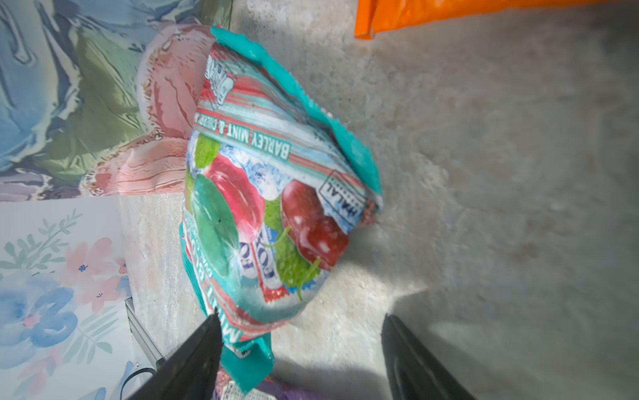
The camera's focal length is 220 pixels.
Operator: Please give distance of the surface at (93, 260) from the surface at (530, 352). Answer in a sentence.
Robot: That's roughly 637 millimetres.
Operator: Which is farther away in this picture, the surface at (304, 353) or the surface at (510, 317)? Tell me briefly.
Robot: Looks like the surface at (304, 353).
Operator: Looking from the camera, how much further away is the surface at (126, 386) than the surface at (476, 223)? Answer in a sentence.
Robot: The surface at (126, 386) is 455 millimetres farther back.
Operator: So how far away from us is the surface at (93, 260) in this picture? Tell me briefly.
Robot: 459 millimetres from the camera.
